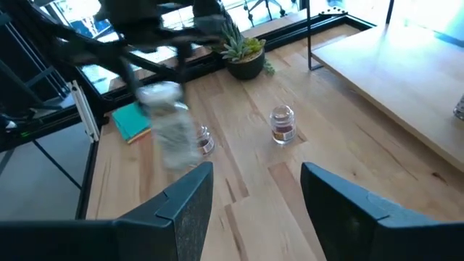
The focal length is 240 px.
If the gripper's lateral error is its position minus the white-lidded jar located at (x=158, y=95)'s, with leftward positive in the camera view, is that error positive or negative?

negative

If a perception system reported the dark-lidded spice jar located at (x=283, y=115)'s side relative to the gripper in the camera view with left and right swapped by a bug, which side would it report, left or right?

left

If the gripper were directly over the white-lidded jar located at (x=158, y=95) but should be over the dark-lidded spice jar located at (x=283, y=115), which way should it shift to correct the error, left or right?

right

